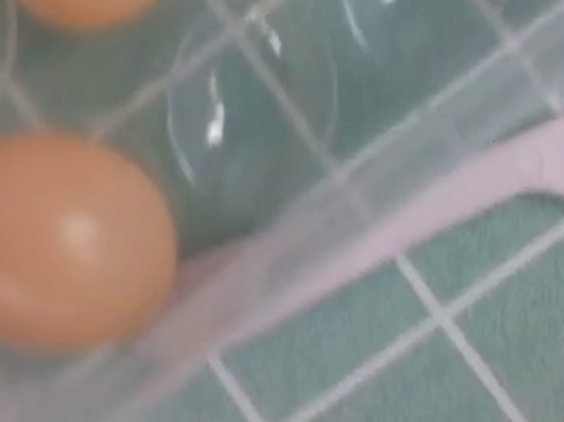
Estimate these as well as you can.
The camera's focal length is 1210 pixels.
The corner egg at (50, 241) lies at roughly 240 mm from the camera.
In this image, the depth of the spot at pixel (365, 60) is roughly 277 mm.
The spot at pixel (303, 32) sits 277 mm from the camera.
